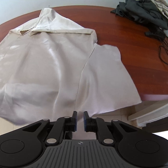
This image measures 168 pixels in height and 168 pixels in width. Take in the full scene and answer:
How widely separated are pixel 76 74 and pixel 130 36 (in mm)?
284

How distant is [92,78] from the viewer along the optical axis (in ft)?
0.72

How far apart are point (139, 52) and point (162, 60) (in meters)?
0.11

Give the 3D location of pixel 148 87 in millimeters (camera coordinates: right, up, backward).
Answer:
(174, -8, -216)

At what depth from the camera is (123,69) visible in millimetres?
237

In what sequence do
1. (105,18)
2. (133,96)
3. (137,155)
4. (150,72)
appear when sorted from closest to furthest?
(137,155) → (133,96) → (150,72) → (105,18)

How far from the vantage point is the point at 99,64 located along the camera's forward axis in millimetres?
241

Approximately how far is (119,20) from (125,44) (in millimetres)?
243

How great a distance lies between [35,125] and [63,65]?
0.18 m

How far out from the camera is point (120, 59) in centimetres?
25.4

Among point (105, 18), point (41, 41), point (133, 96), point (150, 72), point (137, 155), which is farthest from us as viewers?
point (105, 18)

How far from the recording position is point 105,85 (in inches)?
8.43

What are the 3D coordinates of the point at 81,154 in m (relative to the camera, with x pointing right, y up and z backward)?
(-0.001, -0.039, -0.043)

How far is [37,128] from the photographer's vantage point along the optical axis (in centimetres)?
6.6

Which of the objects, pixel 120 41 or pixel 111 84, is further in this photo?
pixel 120 41

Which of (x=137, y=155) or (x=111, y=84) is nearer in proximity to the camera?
(x=137, y=155)

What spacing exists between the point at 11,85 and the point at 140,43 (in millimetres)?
459

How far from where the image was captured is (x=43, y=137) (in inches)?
2.48

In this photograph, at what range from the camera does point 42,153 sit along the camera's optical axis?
4.1 cm

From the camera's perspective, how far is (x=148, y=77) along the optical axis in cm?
23.1

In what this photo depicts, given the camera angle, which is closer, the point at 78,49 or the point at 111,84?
the point at 111,84

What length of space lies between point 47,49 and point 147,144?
308mm

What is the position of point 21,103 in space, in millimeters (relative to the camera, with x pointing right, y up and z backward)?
(-149, -44, -191)
